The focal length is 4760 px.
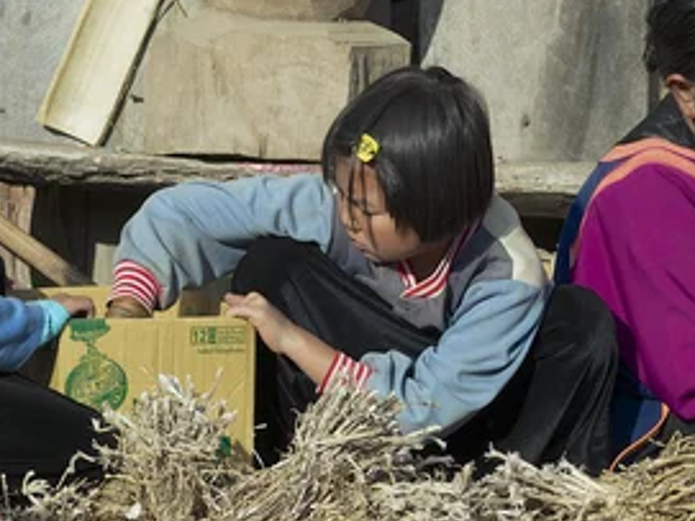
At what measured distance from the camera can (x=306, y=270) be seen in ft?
29.7

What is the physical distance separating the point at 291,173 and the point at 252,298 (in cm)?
140

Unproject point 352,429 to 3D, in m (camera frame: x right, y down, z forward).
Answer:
(0.01, 0.29, 8.28)

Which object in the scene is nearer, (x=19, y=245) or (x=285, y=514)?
(x=285, y=514)

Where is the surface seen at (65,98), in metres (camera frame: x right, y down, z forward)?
(-0.66, -0.38, 11.07)

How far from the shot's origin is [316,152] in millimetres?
10305

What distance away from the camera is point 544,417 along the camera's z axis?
903 centimetres

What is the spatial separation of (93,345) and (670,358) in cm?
116

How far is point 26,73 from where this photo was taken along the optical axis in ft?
36.8

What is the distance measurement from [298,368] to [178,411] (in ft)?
2.00

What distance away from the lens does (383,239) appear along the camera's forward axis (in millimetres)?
8781

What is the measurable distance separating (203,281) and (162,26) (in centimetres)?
171

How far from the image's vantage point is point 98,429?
331 inches

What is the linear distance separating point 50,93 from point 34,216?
0.38 metres

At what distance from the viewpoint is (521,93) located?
1101 centimetres

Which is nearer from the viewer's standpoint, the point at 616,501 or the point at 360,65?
the point at 616,501

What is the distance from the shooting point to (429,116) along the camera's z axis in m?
8.62

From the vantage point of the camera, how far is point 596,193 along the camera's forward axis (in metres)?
9.47

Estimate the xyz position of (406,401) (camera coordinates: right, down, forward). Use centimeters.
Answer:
(11, 26, 870)

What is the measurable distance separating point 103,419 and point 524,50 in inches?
105
